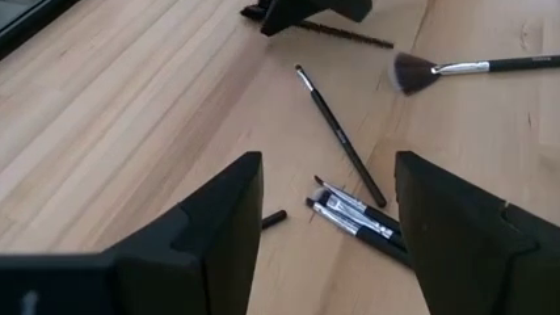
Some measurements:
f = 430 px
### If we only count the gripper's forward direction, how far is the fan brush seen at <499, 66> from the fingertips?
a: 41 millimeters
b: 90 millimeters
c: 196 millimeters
c

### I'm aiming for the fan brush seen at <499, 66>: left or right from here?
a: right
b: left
a

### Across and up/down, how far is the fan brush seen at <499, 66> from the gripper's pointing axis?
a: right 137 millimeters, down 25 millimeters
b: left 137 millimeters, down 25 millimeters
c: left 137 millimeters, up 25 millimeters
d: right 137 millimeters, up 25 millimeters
a

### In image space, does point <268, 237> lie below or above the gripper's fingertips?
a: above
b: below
b

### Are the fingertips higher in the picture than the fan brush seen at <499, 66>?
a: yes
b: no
b

